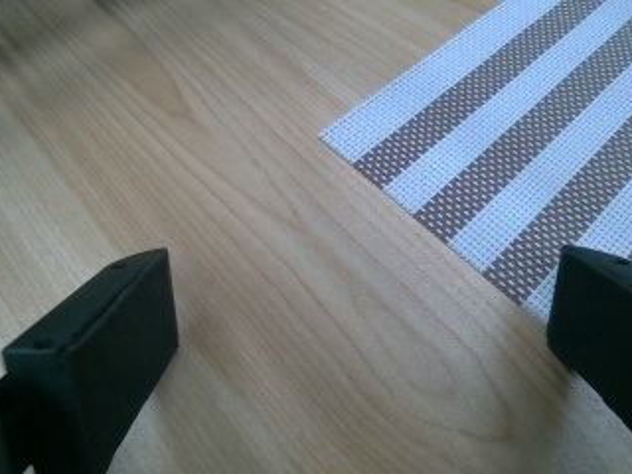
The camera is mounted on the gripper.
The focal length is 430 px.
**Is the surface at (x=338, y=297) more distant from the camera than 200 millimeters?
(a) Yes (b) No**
b

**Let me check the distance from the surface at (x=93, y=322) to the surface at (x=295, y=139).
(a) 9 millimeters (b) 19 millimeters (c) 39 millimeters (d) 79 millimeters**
d

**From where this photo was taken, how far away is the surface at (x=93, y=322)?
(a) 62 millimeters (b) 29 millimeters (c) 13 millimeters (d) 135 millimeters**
a

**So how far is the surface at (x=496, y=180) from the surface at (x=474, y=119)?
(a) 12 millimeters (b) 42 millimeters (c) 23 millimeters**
c

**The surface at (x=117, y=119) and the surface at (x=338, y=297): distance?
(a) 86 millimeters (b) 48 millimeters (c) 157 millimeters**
a

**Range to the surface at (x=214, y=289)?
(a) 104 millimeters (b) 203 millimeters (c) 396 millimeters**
a

